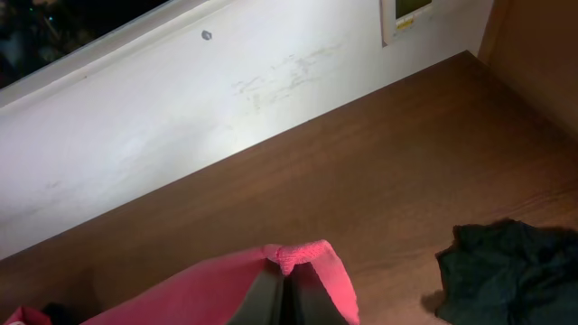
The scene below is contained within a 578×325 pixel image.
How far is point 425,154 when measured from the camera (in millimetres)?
644

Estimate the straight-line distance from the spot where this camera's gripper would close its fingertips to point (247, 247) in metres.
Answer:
0.591

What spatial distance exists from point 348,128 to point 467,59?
0.355 meters

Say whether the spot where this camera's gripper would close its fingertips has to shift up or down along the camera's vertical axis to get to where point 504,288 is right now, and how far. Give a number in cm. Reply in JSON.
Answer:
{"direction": "down", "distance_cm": 16.6}

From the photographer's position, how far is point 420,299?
509 mm

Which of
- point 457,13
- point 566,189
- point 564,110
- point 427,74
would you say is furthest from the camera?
point 427,74

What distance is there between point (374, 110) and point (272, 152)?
0.931ft

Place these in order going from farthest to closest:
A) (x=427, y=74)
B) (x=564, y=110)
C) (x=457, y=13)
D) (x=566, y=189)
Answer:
(x=427, y=74) → (x=457, y=13) → (x=564, y=110) → (x=566, y=189)

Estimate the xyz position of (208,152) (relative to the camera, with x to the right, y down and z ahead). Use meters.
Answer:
(-0.209, -0.026, 0.782)

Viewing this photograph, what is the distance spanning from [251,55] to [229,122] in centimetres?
18.6

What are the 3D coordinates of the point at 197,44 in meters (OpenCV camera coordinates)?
(-0.168, -0.220, 0.548)

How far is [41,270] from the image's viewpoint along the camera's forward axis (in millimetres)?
807

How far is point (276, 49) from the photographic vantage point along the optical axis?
1.979ft

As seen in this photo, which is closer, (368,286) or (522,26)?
(368,286)

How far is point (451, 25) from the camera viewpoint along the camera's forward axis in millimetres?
684

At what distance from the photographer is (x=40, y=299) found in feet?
2.481

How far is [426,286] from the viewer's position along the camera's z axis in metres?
0.516

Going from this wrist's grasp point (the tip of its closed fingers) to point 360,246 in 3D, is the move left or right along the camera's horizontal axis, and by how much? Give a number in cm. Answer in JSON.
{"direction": "right", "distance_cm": 14.9}

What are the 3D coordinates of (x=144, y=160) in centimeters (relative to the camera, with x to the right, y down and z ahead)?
(-36.1, -0.4, 73.9)

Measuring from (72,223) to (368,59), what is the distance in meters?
0.939

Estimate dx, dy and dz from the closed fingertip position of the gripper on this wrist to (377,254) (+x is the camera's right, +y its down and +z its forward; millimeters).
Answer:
(178, 145, 474)

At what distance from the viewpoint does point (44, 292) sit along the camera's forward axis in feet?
2.505

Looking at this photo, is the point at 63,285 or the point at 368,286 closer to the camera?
the point at 368,286

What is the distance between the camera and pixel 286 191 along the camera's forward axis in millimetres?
702

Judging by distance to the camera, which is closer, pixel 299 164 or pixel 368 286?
pixel 368 286

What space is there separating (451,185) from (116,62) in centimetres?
68.8

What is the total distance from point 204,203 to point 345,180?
364mm
